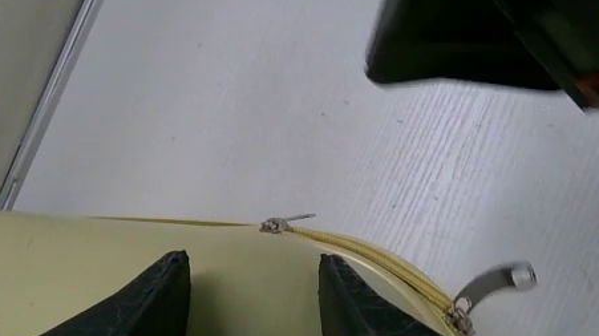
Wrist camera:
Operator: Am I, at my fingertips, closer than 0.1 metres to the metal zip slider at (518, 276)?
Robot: no
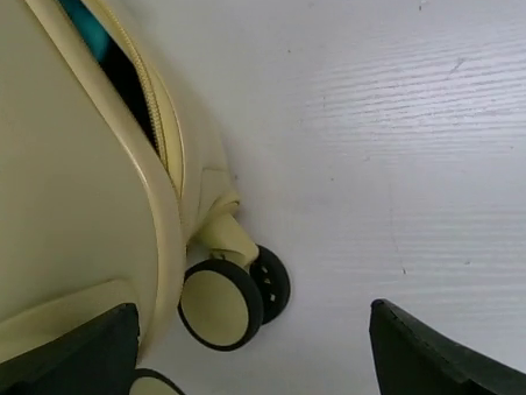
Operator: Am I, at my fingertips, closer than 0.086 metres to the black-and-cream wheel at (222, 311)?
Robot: no
